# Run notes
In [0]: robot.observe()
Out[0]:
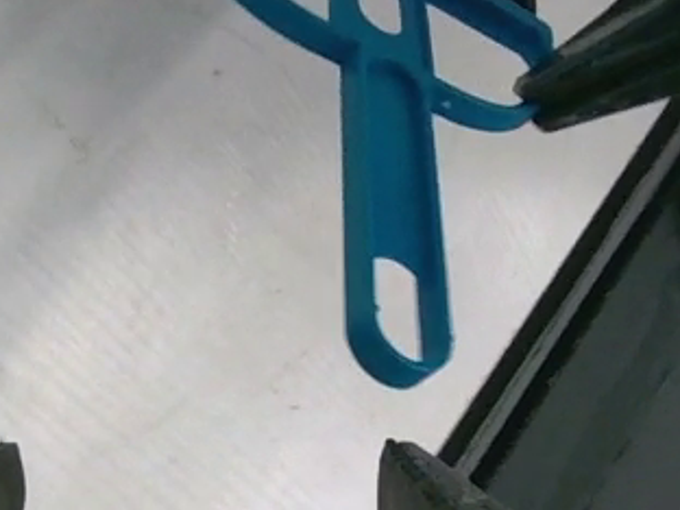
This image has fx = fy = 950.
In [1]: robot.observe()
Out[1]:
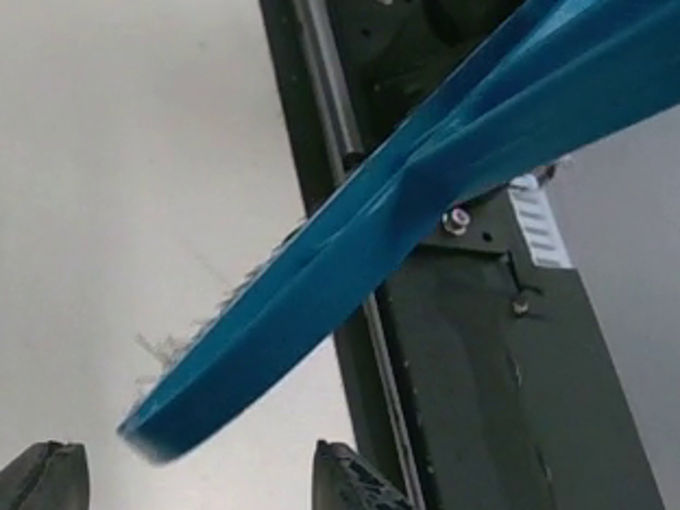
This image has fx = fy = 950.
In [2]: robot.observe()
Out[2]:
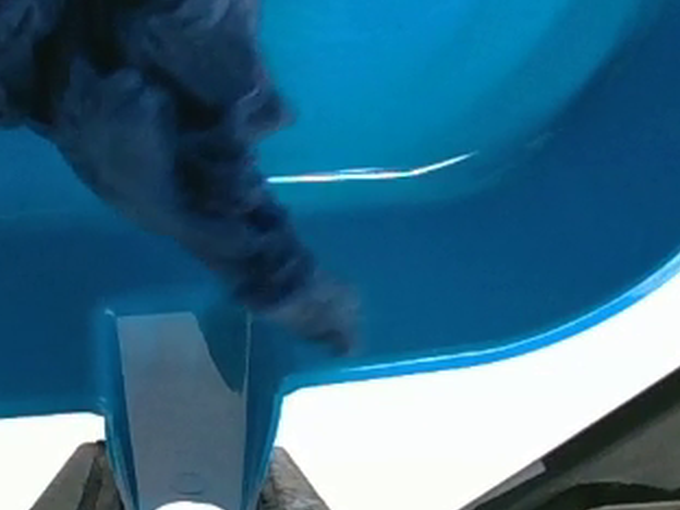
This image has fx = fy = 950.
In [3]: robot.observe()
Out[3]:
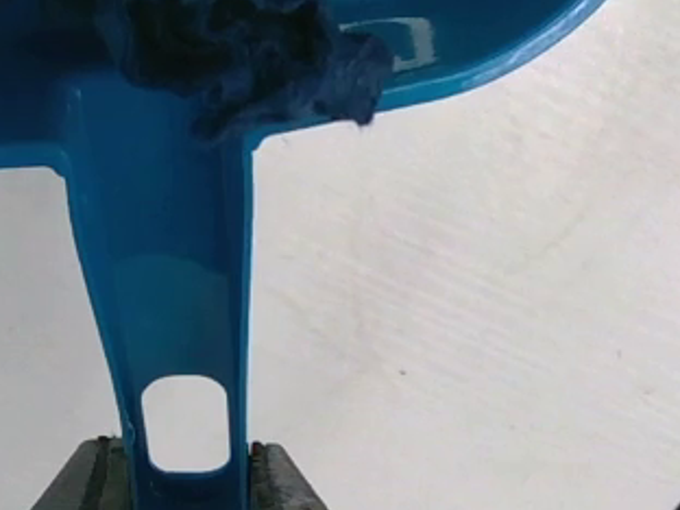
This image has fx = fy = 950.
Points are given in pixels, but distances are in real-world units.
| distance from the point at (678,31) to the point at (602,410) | 0.14 m. |
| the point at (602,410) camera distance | 0.37 m. |
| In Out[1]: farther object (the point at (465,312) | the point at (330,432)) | The point at (465,312). |
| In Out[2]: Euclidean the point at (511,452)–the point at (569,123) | 0.16 m. |
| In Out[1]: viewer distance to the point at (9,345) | 0.36 m. |
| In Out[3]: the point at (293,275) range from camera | 0.33 m. |
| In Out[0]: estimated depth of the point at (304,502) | 0.34 m. |
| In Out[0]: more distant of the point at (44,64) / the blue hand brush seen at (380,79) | The point at (44,64). |
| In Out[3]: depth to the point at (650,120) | 0.33 m. |
